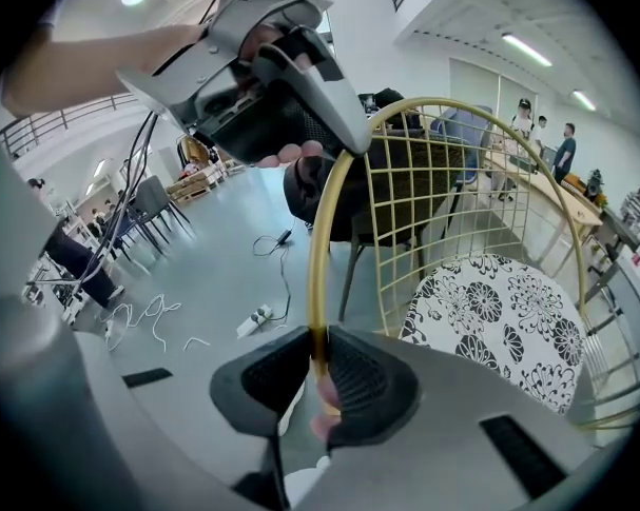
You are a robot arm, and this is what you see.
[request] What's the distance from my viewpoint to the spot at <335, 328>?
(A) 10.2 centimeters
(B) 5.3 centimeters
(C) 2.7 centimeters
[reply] (A) 10.2 centimeters
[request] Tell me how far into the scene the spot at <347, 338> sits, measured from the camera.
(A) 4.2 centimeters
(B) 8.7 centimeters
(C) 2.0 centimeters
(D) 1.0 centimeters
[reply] (B) 8.7 centimeters
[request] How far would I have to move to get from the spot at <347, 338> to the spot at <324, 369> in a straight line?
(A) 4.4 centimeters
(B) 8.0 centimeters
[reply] (A) 4.4 centimeters
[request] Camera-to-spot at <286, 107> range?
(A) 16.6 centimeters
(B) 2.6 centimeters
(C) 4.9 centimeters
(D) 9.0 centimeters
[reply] (D) 9.0 centimeters
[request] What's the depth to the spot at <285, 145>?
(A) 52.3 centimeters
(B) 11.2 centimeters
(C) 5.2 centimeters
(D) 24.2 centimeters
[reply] (B) 11.2 centimeters
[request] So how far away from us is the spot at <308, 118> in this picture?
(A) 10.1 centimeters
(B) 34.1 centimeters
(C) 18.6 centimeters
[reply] (A) 10.1 centimeters
